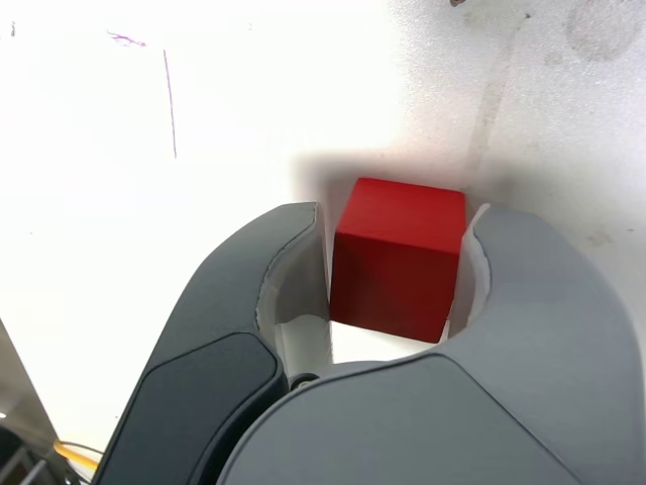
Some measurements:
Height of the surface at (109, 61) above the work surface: 0 in.
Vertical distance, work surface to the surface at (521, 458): 4 in.
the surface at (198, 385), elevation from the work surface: 4 in.
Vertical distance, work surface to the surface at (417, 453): 4 in.
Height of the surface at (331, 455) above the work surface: 5 in.
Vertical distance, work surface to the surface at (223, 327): 4 in.
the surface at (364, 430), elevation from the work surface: 4 in.
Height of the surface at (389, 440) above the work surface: 4 in.
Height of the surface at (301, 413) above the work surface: 4 in.
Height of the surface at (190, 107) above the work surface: 0 in.
